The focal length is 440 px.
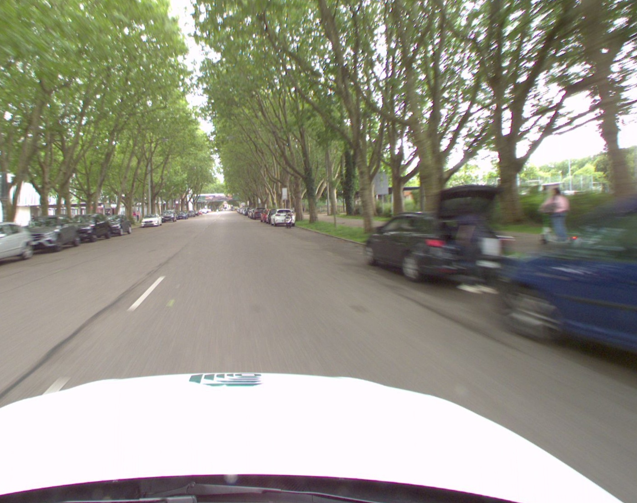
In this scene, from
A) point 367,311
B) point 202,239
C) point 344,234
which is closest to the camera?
point 367,311

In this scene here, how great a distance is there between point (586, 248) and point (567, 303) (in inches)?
23.5

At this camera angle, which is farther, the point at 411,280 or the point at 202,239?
the point at 202,239

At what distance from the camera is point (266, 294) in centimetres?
781

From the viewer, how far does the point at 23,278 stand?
9.48 m

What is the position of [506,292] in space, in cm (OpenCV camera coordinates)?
(223, 47, 630)

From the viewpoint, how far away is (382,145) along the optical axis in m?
43.9

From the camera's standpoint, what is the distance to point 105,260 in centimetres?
1297

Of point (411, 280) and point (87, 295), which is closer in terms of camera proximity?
point (87, 295)

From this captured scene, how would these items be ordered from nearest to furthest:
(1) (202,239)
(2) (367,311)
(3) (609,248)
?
1. (3) (609,248)
2. (2) (367,311)
3. (1) (202,239)

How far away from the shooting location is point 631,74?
2443 cm

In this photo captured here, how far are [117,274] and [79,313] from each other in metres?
4.22

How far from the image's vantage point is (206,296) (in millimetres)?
7479

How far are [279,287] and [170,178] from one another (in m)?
72.3

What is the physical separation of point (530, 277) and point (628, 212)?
120 cm

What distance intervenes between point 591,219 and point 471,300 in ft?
9.87

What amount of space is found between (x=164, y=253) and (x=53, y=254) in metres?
5.65

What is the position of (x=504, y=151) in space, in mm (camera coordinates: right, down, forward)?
(8801, -4996, 24159)

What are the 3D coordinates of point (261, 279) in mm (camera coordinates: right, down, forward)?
(-1280, 583, 9427)

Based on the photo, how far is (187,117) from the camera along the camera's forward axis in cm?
3836

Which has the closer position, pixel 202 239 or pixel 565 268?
pixel 565 268

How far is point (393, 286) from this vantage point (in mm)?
8979

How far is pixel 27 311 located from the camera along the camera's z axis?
6158 millimetres
